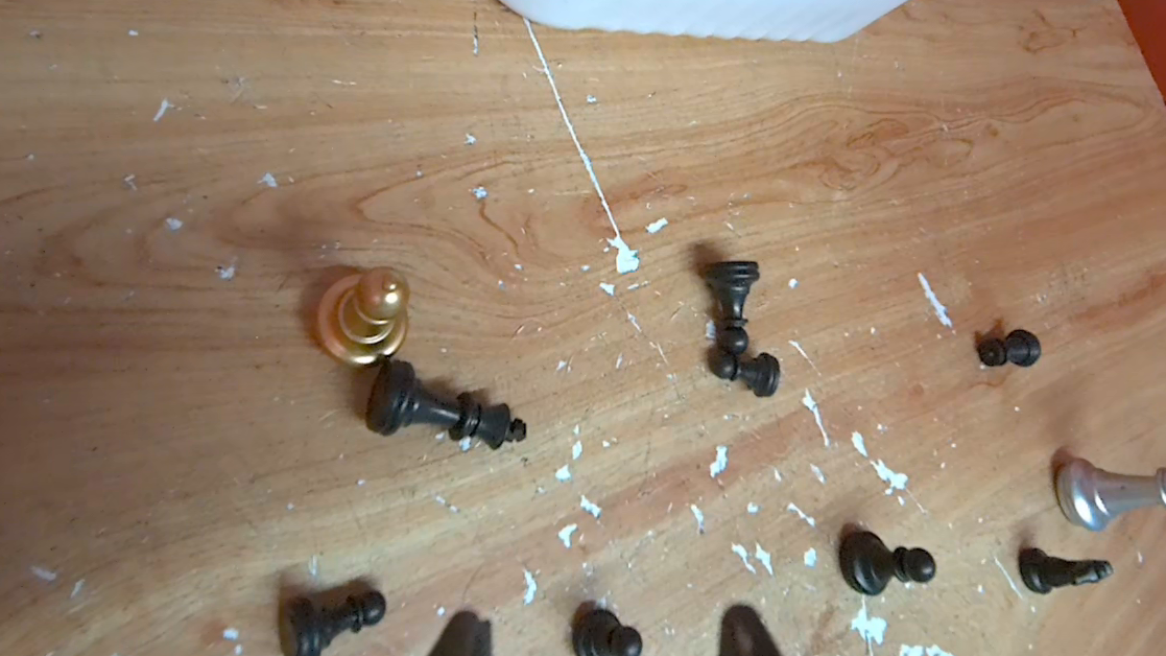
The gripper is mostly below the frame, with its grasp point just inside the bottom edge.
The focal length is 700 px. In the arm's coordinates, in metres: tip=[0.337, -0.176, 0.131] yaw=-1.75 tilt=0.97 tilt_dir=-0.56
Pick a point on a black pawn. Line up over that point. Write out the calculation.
Black pawn: pixel (608, 643)
Going straight down, the gripper lands at: (392, 604)
Gap right in the picture ≈ 0.059 m
Gap up in the picture ≈ -0.010 m
Picture right, in the arm's axes = (cos(yaw), sin(yaw)) = (cos(-1.75), sin(-1.75)) = (-0.178, -0.984)
Picture up, in the arm's axes = (-sin(yaw), cos(yaw)) = (0.984, -0.178)
Move = gap right · picture right + gap up · picture up = 0.059 · (-0.178, -0.984) + (-0.010) · (0.984, -0.178) = (-0.020, -0.056) m
Goal = tip + move = (0.337, -0.176) + (-0.020, -0.056) = (0.317, -0.232) m
Length of the move = √((-0.020)² + (-0.056)²) = 0.059 m
Lined up before moving (within 0.02 m)? 0.059 ≥ 0.02, so no
